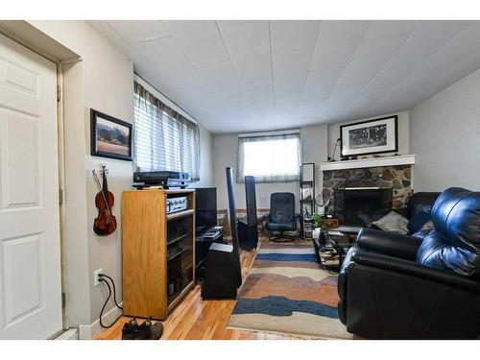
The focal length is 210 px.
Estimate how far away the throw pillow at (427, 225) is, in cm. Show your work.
Endpoints: (420, 228), (433, 228)
Actual size: about 15.4 cm
Size in the image = 433 - 420 = 13 px
Distance = focal length * actual size / size in the image = 210 * 15.4 / 13 = 248.8 cm
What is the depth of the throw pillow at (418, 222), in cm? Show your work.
Endpoints: (408, 227), (432, 222)
Actual size: about 31.8 cm
Size in the image = sqrt((432 - 408)^2 + (227 - 222)^2) = 25 px
Distance = focal length * actual size / size in the image = 210 * 31.8 / 25 = 267.1 cm
